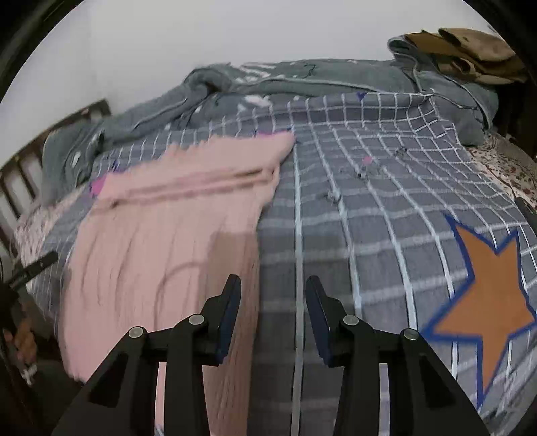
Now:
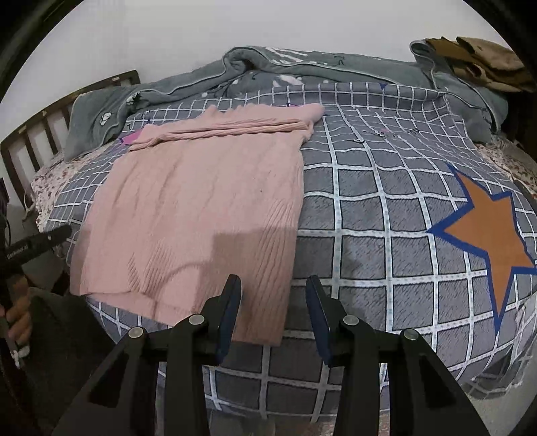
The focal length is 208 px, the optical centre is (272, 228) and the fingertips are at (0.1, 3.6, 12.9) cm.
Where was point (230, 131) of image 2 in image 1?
[185, 191]
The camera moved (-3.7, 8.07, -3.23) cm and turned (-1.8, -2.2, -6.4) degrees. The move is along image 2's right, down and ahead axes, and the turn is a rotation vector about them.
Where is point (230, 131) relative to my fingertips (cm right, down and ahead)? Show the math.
Same point in image 1: (185, 191)
Lens distortion: too large to triangulate
Depth by eye ≈ 29.4 cm
Right of the camera ≈ -6.5 cm
Down from the camera ≈ -15.0 cm
Offset = (right, down, depth) - fingertips = (-6.5, -15.0, 29.4) - (0.1, 3.6, 12.9) = (-6.6, -18.6, 16.5) cm
Would closing now pinch that exact spot? no
